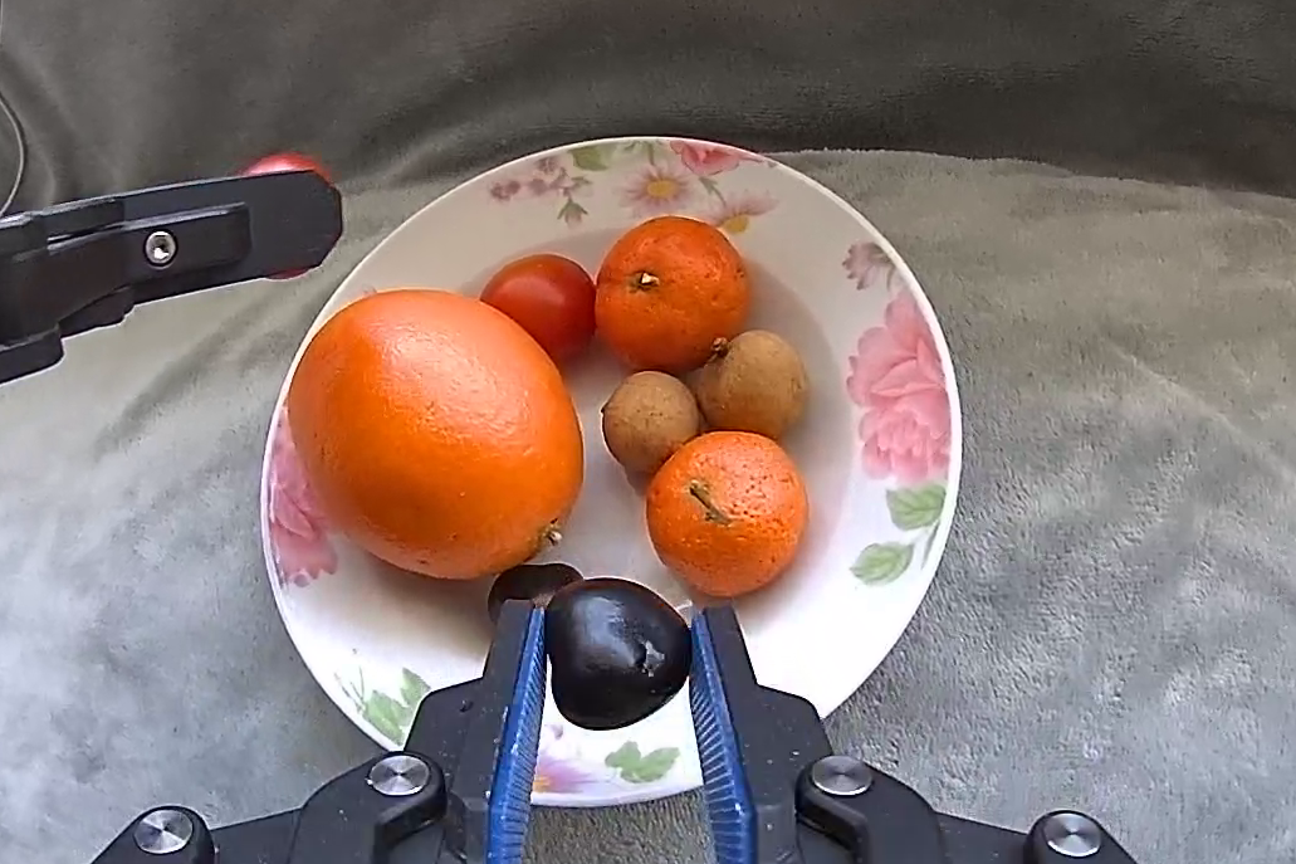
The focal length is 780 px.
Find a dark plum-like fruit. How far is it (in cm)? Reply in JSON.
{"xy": [614, 634], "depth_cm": 11.5}
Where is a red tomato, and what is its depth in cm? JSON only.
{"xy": [543, 293], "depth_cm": 20.5}
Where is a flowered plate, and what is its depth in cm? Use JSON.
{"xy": [376, 634], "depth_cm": 18.5}
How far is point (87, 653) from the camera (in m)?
0.23
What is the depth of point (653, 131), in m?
0.27
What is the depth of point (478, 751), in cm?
8.0
